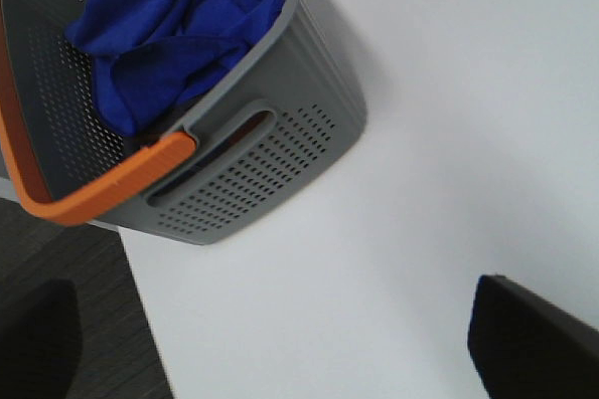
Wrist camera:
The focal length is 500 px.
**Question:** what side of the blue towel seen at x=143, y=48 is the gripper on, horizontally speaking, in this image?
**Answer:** Right.

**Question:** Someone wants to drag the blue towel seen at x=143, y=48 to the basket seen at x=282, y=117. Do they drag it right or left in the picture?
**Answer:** Right.

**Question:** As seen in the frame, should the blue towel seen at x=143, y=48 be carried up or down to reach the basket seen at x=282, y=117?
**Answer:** Down.

